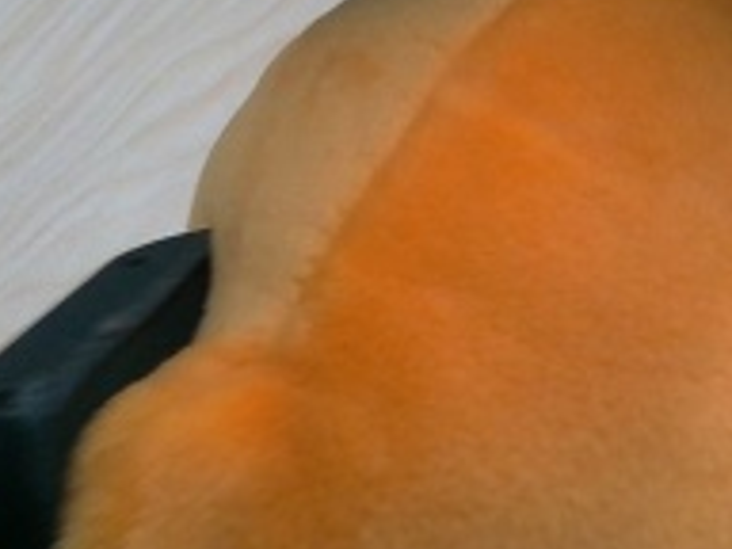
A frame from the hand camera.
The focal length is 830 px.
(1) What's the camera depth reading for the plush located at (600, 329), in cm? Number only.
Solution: 5.7
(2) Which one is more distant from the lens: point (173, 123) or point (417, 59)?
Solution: point (173, 123)
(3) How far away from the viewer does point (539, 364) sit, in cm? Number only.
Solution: 5.7
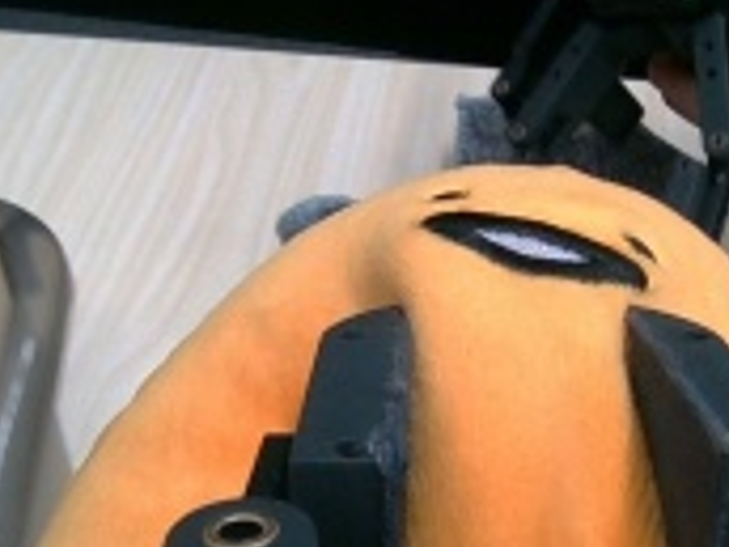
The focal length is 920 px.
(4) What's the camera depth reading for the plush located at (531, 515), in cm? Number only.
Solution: 8.7
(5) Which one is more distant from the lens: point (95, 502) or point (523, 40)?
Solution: point (523, 40)
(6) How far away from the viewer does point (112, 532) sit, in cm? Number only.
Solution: 9.5
